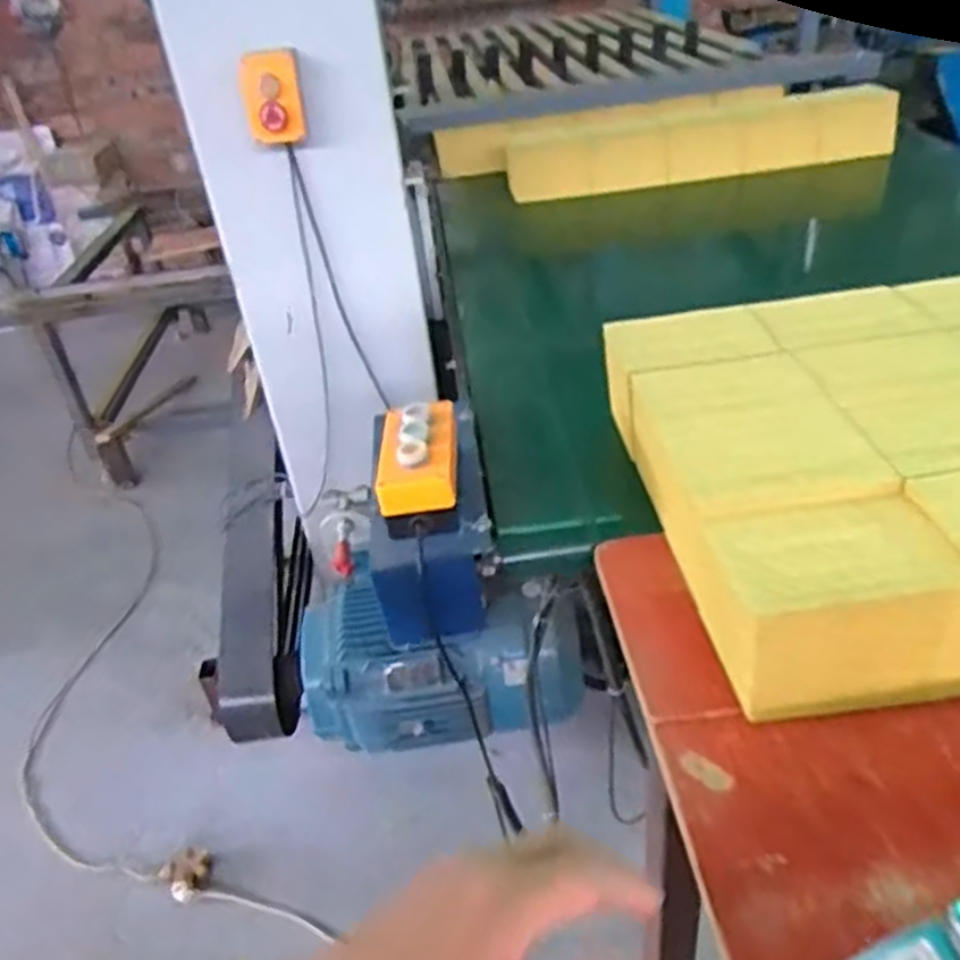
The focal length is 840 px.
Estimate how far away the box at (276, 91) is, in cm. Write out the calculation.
Edge pixels: (264, 50), (279, 146)
Physical size ~ 13.8 cm
Apparent size = sqrt((279 - 264)**2 + (146 - 50)**2) = 97 px
Distance from the camera = focal length * physical size / apparent size = 840 * 13.8 / 97 = 119.5 cm
